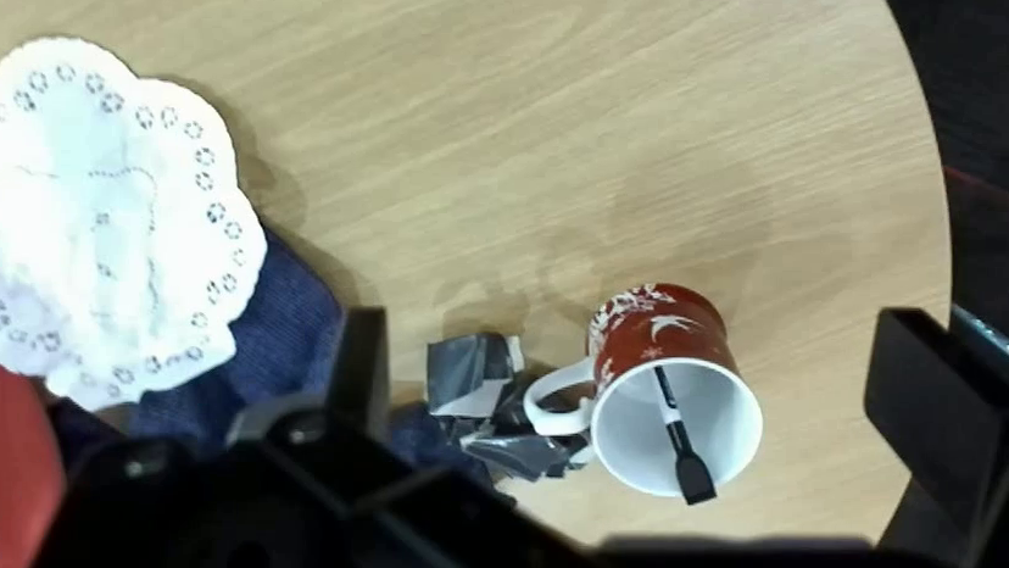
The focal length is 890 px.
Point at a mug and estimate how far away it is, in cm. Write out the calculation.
Location: (659, 330)
Edge pixels: (587, 335), (740, 471)
Size in the image = √((740 - 587)² + (471 - 335)²) = 205 px
Physical size ≈ 11.9 cm
Depth = focal length · physical size / size in the image = 890 · 11.9 / 205 = 51.7 cm
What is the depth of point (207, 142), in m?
0.54
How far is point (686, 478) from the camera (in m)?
0.51
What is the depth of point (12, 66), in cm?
52.5
